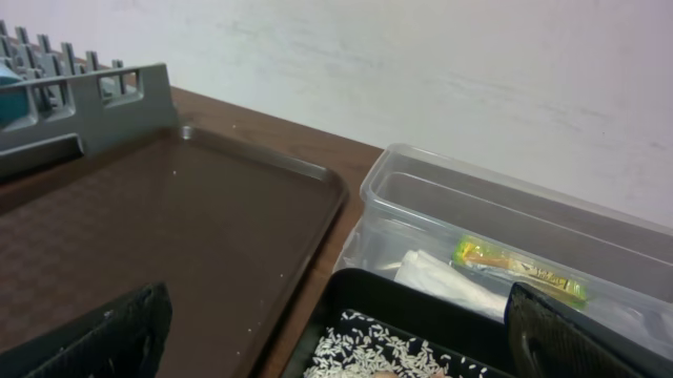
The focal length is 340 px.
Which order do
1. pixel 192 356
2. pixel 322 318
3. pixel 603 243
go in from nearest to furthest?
pixel 192 356 → pixel 322 318 → pixel 603 243

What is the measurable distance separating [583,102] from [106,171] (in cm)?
65.0

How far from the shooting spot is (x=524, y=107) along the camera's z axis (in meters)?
0.521

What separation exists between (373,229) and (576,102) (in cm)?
41.3

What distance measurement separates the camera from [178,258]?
313mm

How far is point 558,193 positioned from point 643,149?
12.3 centimetres

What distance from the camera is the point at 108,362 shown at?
0.072 m

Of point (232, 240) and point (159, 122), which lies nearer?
point (232, 240)

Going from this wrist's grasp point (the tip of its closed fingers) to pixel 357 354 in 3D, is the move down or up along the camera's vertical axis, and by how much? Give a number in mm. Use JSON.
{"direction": "down", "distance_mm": 95}

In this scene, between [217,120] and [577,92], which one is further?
[217,120]

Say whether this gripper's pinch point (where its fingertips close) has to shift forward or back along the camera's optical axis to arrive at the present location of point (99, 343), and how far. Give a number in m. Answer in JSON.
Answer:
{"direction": "back", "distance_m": 0.026}

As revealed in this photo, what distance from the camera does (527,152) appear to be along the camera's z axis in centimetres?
54.8

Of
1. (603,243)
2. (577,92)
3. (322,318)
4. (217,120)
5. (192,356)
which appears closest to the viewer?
(192,356)

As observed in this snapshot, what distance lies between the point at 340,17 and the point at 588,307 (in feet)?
1.676

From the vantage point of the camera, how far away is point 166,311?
9.4cm

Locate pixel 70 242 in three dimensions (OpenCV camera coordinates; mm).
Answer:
(-237, 50, 305)

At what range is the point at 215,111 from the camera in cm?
62.6

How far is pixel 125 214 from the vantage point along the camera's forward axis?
34.9cm

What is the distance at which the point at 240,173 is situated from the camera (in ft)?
1.499

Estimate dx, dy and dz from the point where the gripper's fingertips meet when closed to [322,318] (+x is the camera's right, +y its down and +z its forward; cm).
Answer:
(-0.9, 6.9, 17.5)

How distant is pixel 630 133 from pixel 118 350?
646 millimetres

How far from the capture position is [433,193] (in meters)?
0.371

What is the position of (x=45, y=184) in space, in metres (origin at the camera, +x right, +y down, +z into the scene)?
(-0.311, -0.003, 0.366)

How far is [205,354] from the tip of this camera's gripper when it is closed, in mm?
192

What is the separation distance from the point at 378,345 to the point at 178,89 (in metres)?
0.638

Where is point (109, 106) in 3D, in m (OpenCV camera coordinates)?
(-0.286, -0.103, 0.433)

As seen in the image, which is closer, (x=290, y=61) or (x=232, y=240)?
(x=232, y=240)
